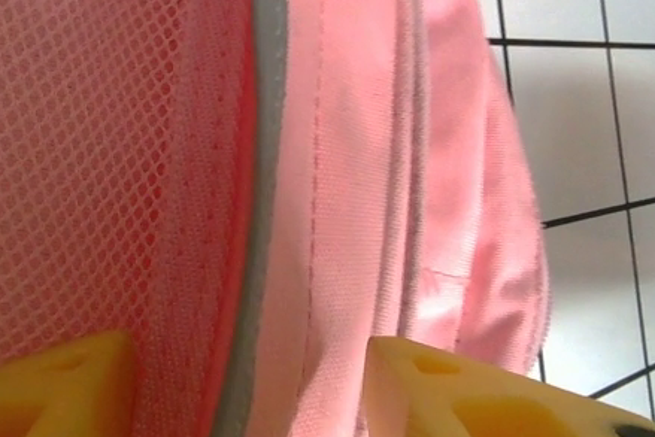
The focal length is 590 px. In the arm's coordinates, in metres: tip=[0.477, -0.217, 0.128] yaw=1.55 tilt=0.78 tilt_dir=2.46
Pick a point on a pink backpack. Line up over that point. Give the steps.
Pink backpack: at (130, 57)
Where the gripper would land: (250, 364)
Offset right in the picture ≈ -0.020 m
Offset up in the picture ≈ 0.049 m
Picture right, in the arm's axes = (cos(yaw), sin(yaw)) = (cos(1.55), sin(1.55)) = (0.021, 1.000)
Picture up, in the arm's axes = (-sin(yaw), cos(yaw)) = (-1.000, 0.021)
Move = offset right × picture right + offset up × picture up = -0.020 × (0.021, 1.000) + 0.049 × (-1.000, 0.021) = (-0.049, -0.019) m
Goal = tip + move = (0.477, -0.217) + (-0.049, -0.019) = (0.428, -0.236) m
Distance to move = √((-0.049)² + (-0.019)²) = 0.053 m
Lined up to begin with (within 0.02 m)? 0.053 ≥ 0.02, so no
